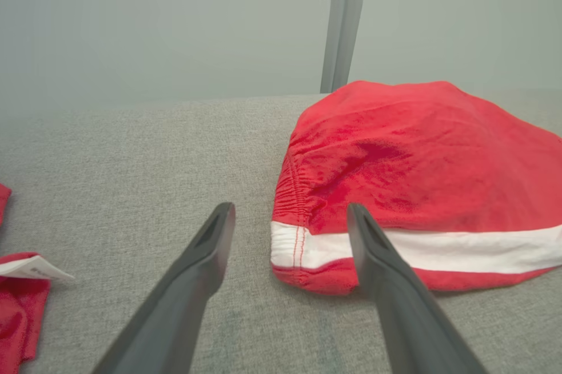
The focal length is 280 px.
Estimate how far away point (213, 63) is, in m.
0.589
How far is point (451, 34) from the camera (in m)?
0.678
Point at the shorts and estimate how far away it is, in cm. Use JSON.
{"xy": [431, 171], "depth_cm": 16.5}
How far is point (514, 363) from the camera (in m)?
0.134
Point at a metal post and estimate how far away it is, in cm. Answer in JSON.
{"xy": [339, 45], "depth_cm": 63.4}
